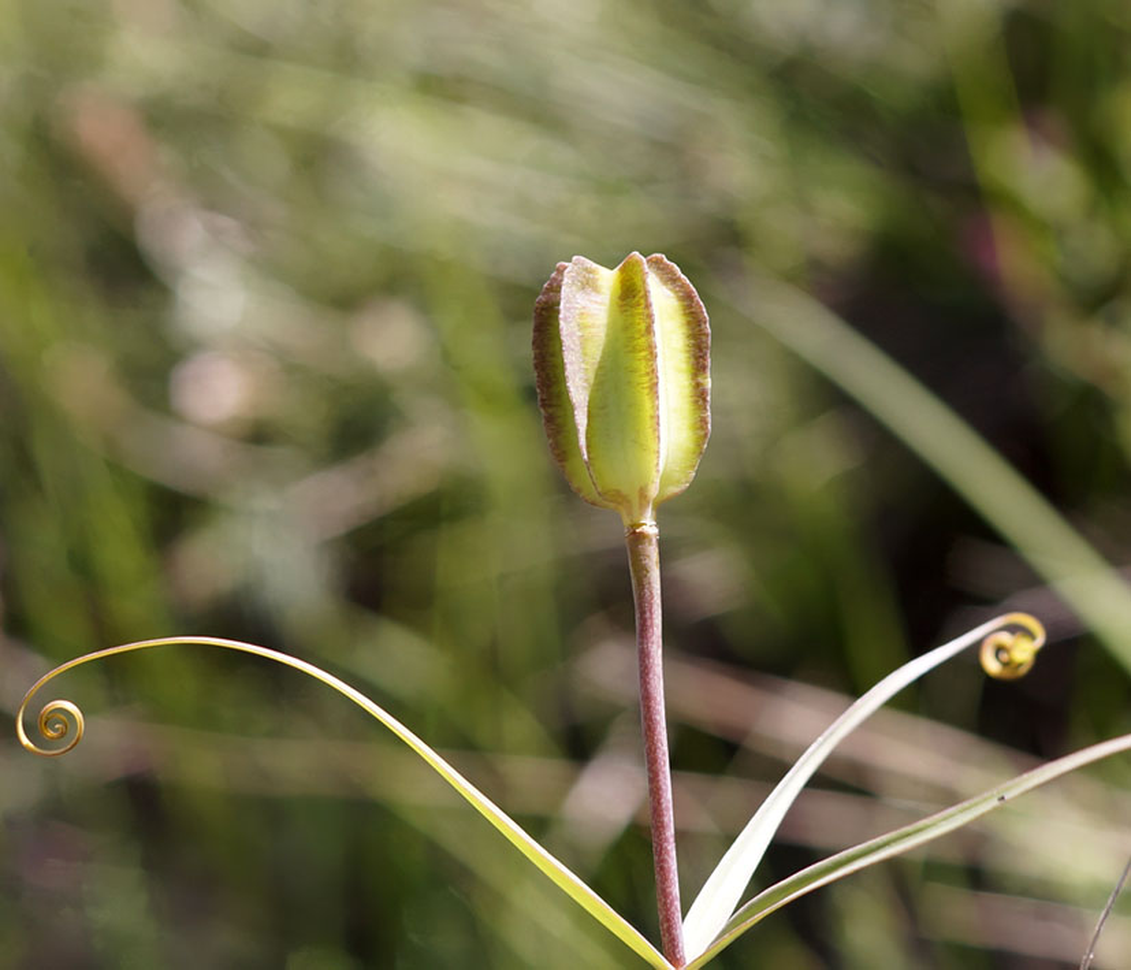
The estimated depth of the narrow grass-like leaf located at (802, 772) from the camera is 17 cm.
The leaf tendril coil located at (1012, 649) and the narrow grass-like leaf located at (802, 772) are 3 cm apart.
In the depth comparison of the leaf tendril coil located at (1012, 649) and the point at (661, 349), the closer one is the point at (661, 349).
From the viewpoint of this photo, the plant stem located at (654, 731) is 16 cm away.
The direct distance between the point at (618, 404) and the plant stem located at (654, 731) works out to 3 cm.
